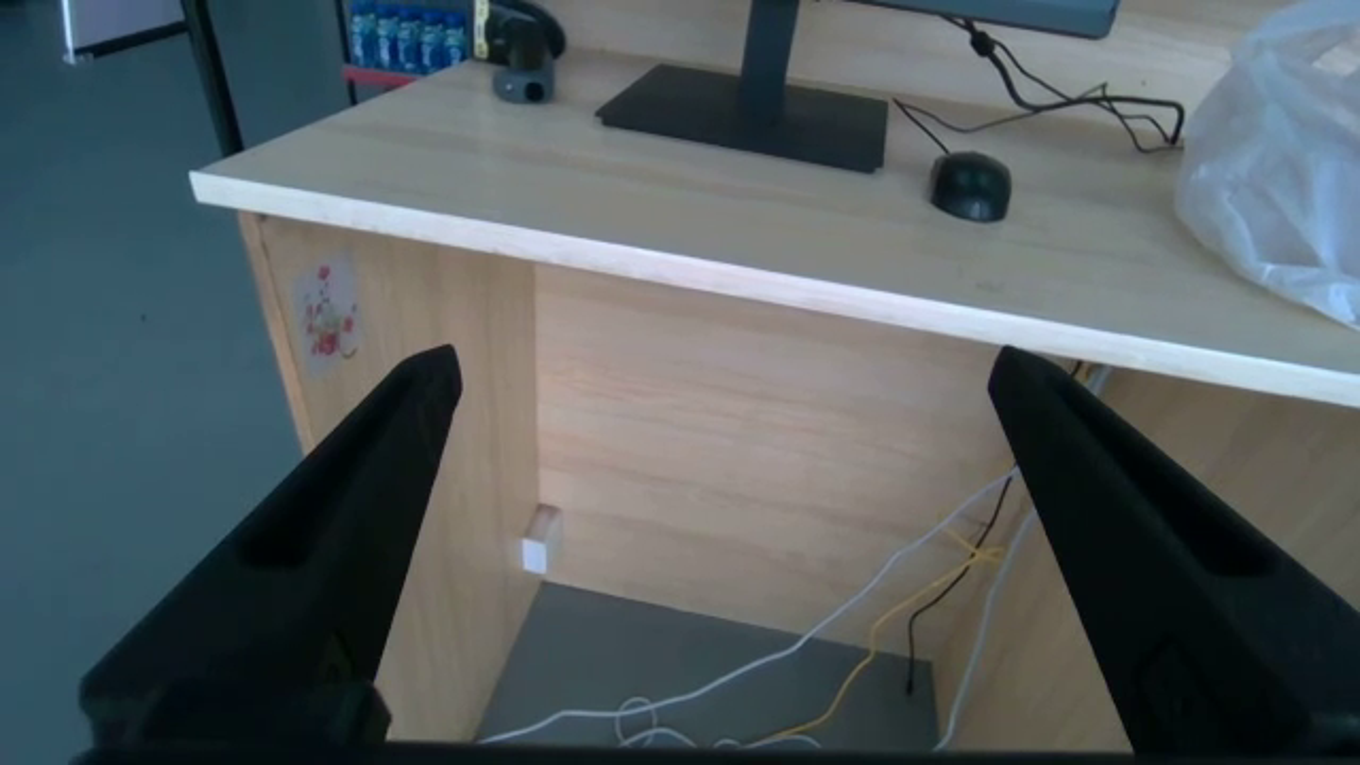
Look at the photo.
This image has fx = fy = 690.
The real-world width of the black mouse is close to 2 inches.
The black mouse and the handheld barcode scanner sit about 14 inches from each other.
